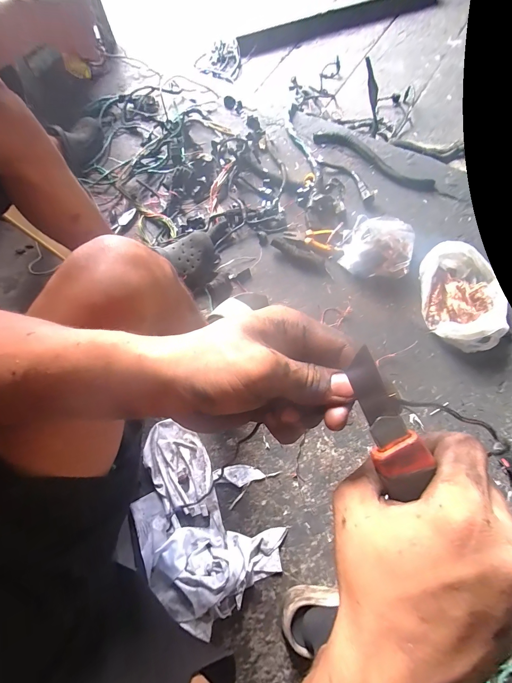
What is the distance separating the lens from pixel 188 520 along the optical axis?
64.5cm

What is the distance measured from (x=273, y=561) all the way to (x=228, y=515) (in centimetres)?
12.3

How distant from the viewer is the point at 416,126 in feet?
3.937

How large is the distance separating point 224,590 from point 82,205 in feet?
2.379

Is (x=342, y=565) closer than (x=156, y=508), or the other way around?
(x=342, y=565)

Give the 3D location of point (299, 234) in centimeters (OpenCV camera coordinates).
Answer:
(12.2, -29.7, 83.7)

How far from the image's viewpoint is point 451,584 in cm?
13.0

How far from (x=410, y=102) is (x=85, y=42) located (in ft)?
4.141

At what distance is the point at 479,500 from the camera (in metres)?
0.141

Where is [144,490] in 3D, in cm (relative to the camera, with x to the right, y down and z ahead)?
(-24.8, 33.0, 66.8)

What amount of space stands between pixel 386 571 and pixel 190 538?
60.6cm

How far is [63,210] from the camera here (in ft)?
1.610

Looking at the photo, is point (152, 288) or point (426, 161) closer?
point (152, 288)

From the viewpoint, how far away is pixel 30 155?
1.345 ft

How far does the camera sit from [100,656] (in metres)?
0.294

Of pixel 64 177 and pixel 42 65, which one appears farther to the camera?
pixel 42 65

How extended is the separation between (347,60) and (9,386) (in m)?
1.858

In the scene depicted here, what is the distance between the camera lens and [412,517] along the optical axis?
5.78 inches

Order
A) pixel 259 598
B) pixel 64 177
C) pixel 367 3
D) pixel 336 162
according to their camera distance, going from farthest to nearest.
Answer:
pixel 367 3, pixel 336 162, pixel 259 598, pixel 64 177

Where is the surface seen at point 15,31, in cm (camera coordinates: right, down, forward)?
(-31.4, -40.5, 39.3)

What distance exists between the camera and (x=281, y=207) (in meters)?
0.872

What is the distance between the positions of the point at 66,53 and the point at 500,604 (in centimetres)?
75.5

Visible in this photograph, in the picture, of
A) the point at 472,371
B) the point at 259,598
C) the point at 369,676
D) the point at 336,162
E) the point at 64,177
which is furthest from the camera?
the point at 336,162
